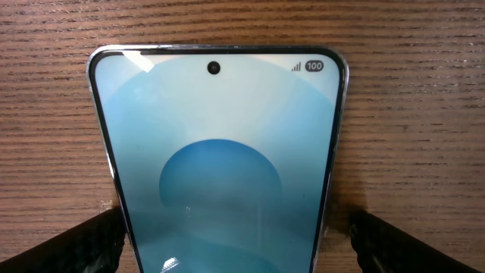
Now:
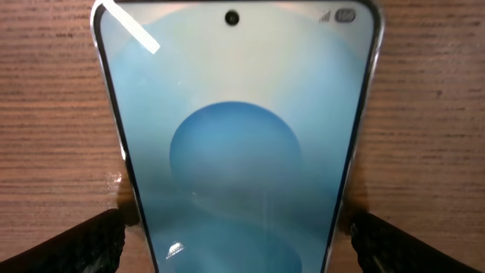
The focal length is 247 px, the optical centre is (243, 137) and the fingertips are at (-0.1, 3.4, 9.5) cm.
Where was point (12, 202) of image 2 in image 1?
[6, 230]
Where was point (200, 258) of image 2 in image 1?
out of view
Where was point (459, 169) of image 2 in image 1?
[430, 194]
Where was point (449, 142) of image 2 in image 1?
[418, 169]
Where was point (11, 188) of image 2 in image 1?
[6, 217]
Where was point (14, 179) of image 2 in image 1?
[8, 208]
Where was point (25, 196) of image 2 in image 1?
[19, 224]
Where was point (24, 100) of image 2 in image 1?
[22, 135]
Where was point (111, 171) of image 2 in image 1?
[104, 200]
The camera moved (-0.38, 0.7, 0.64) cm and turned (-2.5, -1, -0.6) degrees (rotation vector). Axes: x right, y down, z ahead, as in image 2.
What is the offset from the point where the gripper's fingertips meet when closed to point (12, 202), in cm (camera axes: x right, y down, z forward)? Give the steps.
Same point in image 1: (6, 230)
Lens distortion: small
With the camera's turn undone = (6, 230) rotated by (2.5, 1, 0.6) degrees = (17, 214)
Disparity in y = 214 - 202 = 12 px
Pixels from centre = 214 - 137 = 77 px
Depth = (focal length * move down - pixels from centre * move ahead) / disparity = (247 * 0.7 - 77 * 0.64) / 12 = (172.9 - 49.28) / 12 = 123.62 / 12 = 10.3 cm
Right of the camera: about -9.8 cm
Down from the camera: about 2.7 cm
From the fingertips = (right, down, depth) - fingertips = (-9.8, 2.7, 10.3) - (-0.1, 3.4, 9.5) = (-9.7, -0.7, 0.8) cm
Between the fingers? no
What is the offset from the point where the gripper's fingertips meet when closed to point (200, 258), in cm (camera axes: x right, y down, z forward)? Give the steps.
Same point in image 1: out of view, so can't triangulate
Estimated depth: about 9.7 cm
Right of the camera = (x - centre x) * depth / focal length = (200 - 243) * 9.7 / 247 = -1.7 cm
Down from the camera = (y - centre y) * depth / focal length = (258 - 137) * 9.7 / 247 = 4.8 cm
From the fingertips = (right, down, depth) - fingertips = (-1.7, 4.8, 9.7) - (-0.1, 3.4, 9.5) = (-1.6, 1.4, 0.2) cm
Between the fingers? maybe
